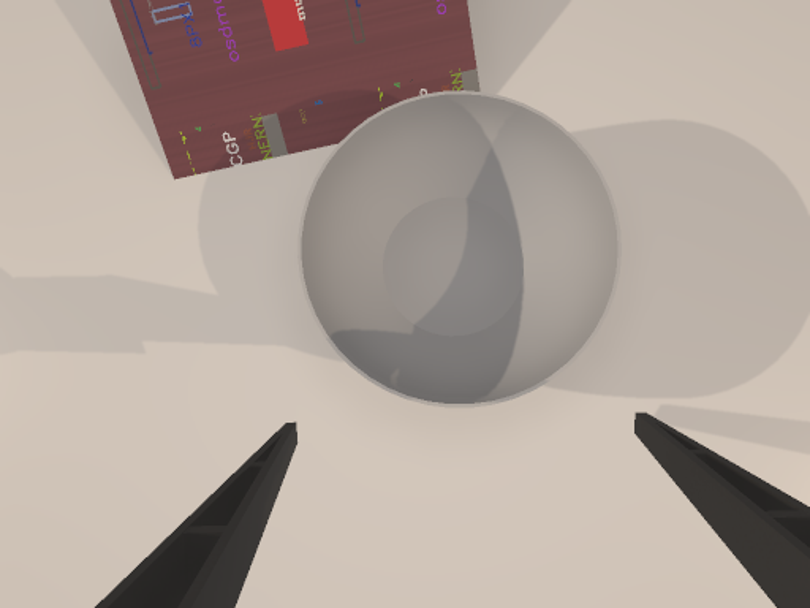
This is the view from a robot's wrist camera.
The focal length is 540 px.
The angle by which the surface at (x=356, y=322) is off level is 52°.
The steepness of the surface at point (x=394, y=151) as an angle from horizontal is 60°.
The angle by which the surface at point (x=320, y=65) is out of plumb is 62°.
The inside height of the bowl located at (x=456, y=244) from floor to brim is 4.4 cm.
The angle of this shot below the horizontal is 83°.
